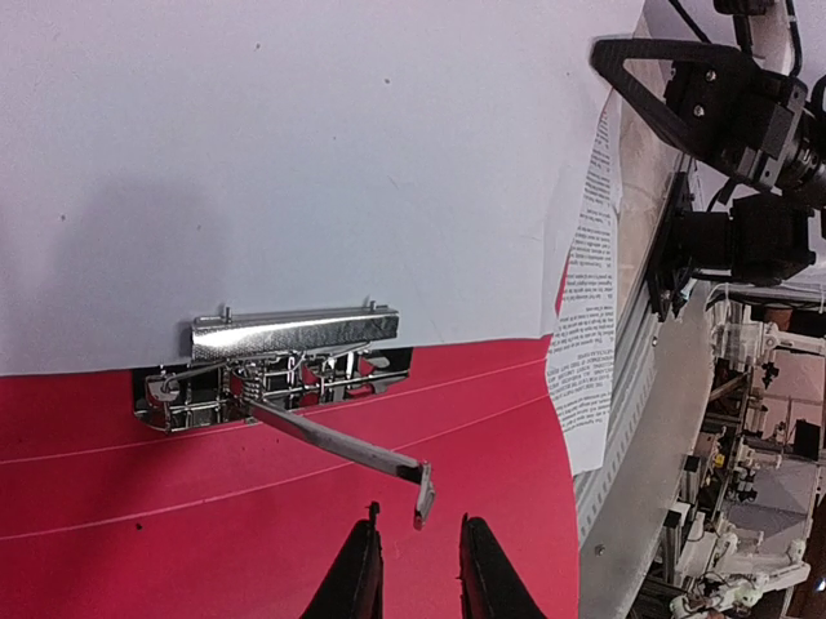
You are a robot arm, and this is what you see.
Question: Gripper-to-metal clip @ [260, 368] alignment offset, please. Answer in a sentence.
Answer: Lining up the fingers on the metal clip @ [260, 368] means moving them 43 mm to the left and 21 mm up.

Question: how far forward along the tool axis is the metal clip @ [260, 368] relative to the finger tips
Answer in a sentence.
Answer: Moving straight along its axis, the tool tip reaches the level of the metal clip @ [260, 368] after 37 mm.

